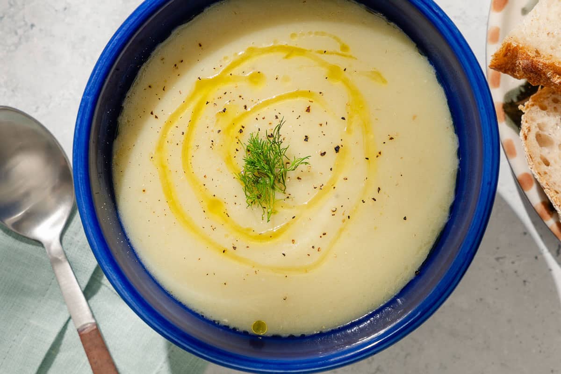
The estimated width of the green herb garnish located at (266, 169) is 0.023 meters.
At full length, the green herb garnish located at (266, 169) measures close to 0.037 meters.
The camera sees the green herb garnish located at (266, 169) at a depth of 0.300 meters.
